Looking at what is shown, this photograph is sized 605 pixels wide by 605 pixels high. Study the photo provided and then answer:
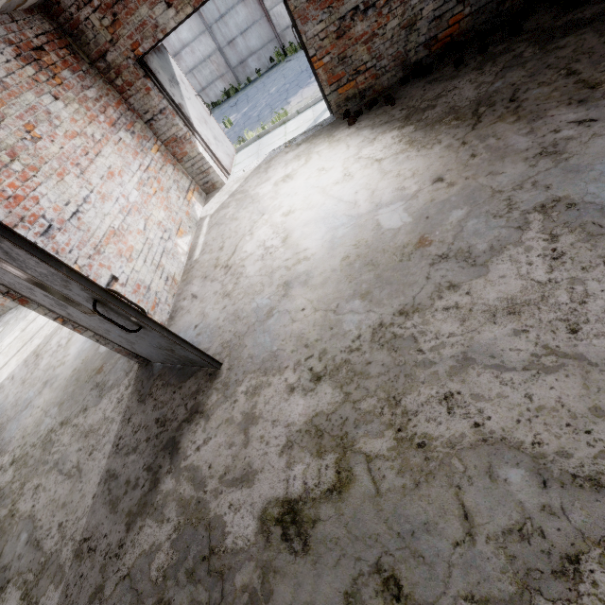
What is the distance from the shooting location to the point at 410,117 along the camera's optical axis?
4090 mm

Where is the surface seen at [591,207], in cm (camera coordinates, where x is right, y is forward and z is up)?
(209, 219, 69)

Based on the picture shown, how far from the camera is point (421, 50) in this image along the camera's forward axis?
4578 mm

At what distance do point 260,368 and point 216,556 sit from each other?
54.2 inches

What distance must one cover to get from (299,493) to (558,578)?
135 cm

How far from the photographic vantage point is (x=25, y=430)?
4320 mm

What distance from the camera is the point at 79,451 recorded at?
3.45m

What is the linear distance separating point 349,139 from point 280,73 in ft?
43.1

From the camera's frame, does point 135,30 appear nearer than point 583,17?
No

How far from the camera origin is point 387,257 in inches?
113

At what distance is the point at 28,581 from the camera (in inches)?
108

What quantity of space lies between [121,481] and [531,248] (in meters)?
4.06

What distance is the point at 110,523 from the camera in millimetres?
2666

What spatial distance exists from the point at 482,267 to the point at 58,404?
5525 mm

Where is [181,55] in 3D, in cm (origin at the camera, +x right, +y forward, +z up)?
(-643, 1602, 1309)

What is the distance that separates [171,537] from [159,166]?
5184mm

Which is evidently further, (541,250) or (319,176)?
(319,176)

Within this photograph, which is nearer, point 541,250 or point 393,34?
point 541,250

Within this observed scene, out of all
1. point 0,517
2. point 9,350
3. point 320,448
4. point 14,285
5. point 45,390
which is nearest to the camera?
point 320,448

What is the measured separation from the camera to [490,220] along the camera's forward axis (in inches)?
100

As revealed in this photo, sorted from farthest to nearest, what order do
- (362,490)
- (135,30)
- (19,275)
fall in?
(135,30) → (19,275) → (362,490)

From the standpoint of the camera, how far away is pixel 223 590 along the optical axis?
76.0 inches

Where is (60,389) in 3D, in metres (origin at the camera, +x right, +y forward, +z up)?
(-3.60, 4.50, -1.30)
